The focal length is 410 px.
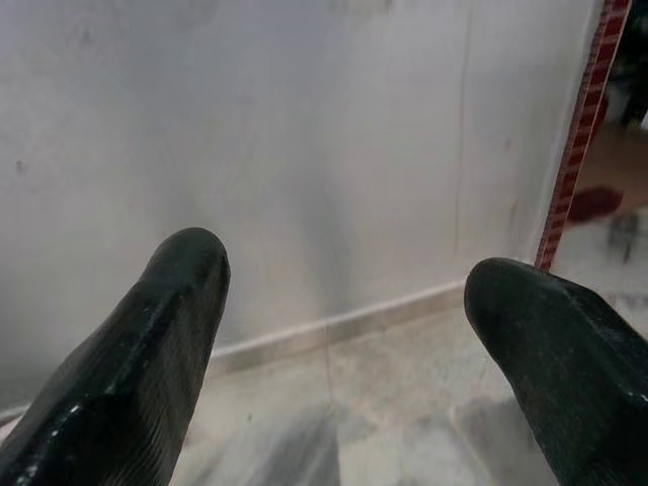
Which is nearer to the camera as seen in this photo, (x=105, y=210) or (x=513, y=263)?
(x=513, y=263)

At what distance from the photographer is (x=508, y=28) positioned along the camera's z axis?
2.749ft

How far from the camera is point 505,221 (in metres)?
1.097

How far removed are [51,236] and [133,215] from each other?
161 mm

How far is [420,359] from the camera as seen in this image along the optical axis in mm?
1070

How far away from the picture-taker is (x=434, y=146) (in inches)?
36.01

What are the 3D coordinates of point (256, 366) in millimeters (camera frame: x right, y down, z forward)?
(-187, 332, 1105)

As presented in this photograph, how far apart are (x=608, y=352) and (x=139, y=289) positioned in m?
0.077

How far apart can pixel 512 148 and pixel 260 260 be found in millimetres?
649

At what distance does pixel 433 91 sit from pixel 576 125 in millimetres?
385

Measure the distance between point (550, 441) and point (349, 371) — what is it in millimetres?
1034

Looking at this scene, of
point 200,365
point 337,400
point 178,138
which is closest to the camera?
point 200,365

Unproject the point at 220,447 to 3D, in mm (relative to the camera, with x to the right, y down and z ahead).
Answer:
(-241, 466, 934)

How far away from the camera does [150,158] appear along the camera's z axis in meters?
0.799

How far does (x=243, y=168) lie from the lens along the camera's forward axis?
2.755 feet

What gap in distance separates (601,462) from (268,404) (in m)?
1.030

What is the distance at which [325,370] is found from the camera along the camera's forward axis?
1073 millimetres

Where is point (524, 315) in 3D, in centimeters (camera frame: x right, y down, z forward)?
(4.0, 1.5, 8.2)

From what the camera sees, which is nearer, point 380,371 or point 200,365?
point 200,365

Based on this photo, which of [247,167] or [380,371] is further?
[380,371]

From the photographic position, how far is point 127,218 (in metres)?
0.835

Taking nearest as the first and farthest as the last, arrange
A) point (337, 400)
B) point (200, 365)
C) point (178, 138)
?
1. point (200, 365)
2. point (178, 138)
3. point (337, 400)

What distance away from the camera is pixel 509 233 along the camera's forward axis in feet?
3.692
